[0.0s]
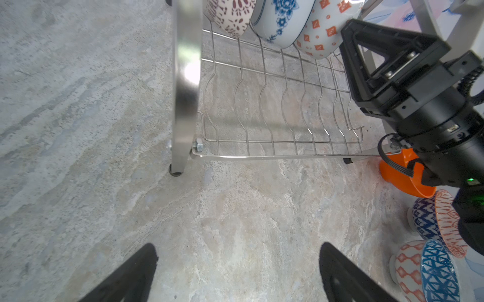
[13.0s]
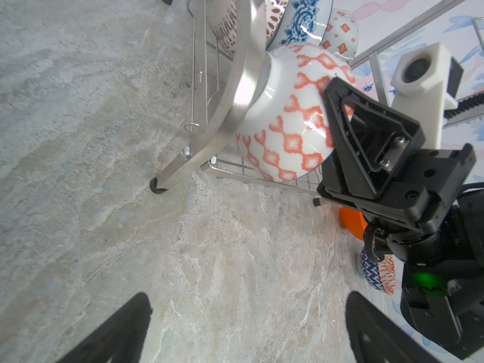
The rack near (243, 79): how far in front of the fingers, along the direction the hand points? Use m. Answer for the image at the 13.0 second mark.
0.050
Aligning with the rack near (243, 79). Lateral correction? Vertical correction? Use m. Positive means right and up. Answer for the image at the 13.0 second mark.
-0.003, 0.086
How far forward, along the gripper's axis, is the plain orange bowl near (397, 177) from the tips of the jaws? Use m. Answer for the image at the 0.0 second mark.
0.203
